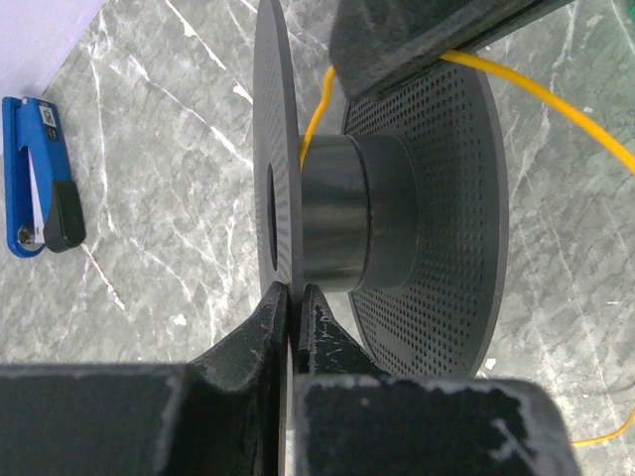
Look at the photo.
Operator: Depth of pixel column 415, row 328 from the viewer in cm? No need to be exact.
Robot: 20cm
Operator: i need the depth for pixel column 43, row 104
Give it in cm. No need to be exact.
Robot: 41cm
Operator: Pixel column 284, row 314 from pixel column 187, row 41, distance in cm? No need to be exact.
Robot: 33cm
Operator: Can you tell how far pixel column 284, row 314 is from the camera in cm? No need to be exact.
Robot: 11cm
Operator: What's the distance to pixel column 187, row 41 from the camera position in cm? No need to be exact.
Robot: 37cm
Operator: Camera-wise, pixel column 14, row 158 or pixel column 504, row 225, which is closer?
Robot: Pixel column 504, row 225
